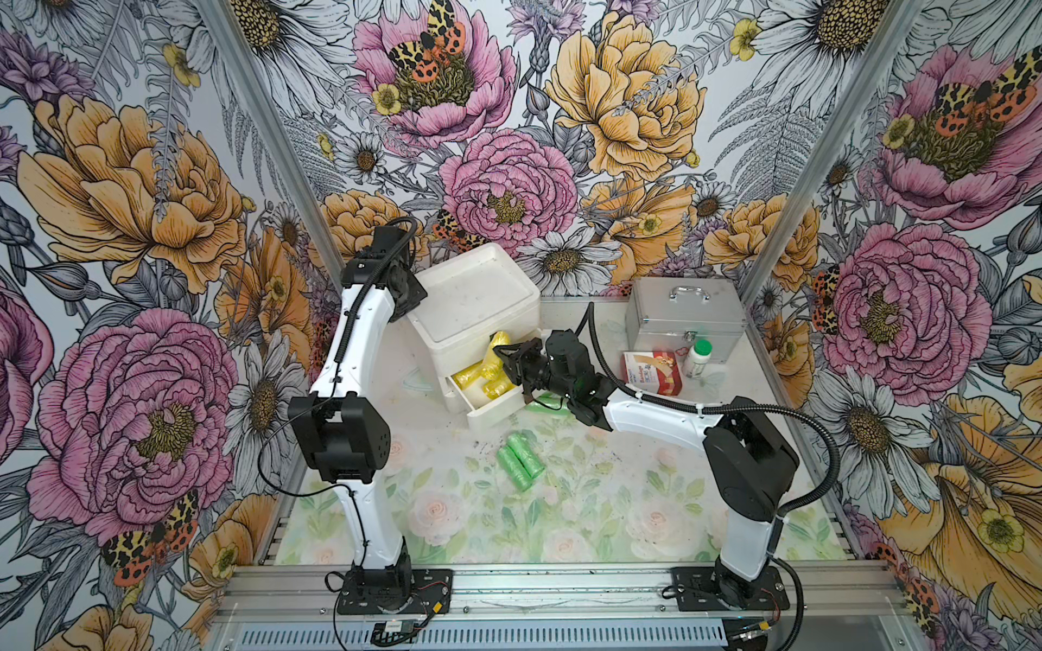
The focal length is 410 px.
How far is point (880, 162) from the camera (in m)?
0.797
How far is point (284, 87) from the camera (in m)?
0.832
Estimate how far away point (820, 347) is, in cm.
96.1
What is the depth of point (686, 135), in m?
0.912
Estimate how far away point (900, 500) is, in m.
0.758
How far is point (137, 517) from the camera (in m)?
0.589
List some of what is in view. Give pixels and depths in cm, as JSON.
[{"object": "silver metal case", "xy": [660, 320], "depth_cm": 100.2}, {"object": "aluminium front rail", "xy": [618, 594], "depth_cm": 76.7}]
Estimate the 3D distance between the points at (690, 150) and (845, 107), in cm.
30.2
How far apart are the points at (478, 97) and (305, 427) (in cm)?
71.9
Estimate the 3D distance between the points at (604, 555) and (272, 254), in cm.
93.6
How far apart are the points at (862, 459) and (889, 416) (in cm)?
12.0
